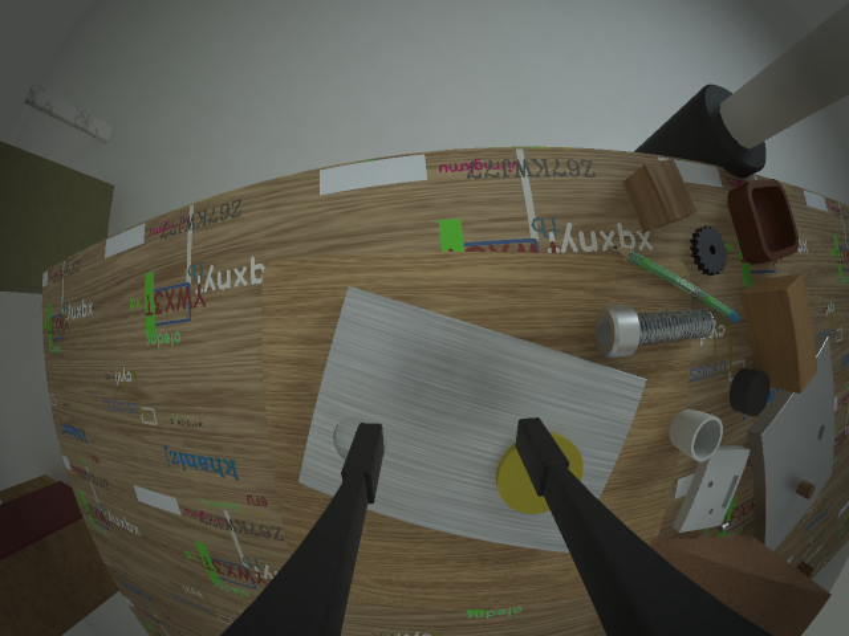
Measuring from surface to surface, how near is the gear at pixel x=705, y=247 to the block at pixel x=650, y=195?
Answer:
22 mm
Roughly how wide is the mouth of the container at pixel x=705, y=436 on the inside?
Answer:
27 mm
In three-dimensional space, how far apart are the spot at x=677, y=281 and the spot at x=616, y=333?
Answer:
77 mm
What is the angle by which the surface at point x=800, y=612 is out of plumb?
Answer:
51°
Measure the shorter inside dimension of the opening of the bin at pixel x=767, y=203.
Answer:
54 mm
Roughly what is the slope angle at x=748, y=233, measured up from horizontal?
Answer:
90°
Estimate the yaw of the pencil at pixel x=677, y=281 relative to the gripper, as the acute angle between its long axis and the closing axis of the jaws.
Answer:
21°
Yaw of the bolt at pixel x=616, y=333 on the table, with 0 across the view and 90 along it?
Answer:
3°
